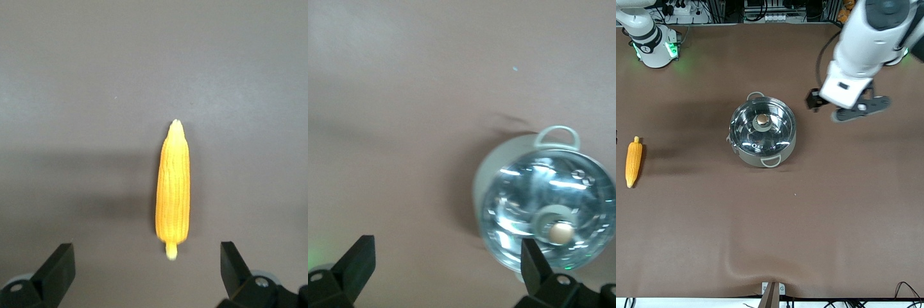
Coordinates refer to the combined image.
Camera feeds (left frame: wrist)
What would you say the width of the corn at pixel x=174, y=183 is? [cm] about 4.6 cm
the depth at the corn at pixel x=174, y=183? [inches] about 13.2 in
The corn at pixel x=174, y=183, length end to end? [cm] about 21.3 cm
